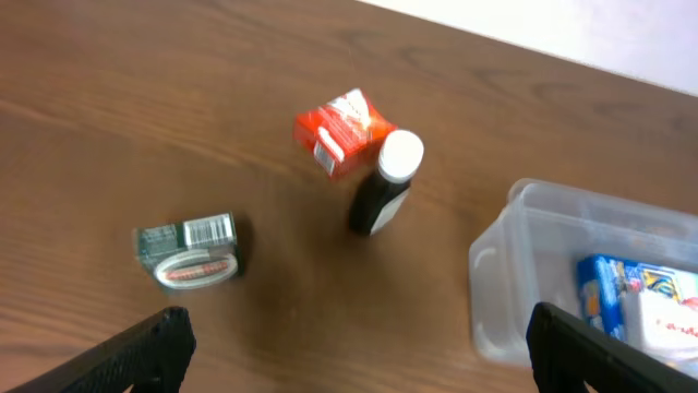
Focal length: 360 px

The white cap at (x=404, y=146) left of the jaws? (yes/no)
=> No
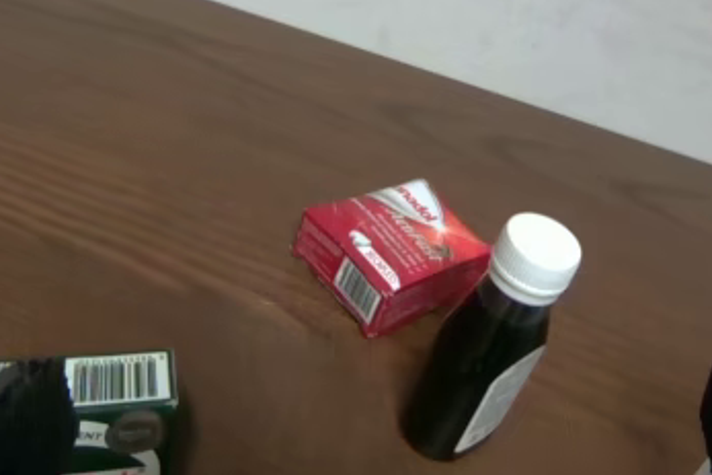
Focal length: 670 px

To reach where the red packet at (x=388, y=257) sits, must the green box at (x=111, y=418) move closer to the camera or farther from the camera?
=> Farther
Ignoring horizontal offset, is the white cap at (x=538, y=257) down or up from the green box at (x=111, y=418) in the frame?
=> Up
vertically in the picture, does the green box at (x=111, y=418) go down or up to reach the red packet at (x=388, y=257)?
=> Up
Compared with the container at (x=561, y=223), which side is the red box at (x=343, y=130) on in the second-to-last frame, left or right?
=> Left
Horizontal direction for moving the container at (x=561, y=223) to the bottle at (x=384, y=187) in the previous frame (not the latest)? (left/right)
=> Left
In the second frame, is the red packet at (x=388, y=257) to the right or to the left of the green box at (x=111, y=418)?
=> Right
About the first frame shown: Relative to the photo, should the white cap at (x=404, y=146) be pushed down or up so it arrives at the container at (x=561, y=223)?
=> Down
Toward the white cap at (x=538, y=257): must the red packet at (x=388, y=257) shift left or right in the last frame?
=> Right
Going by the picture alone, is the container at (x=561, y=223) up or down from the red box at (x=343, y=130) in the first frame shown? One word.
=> Down
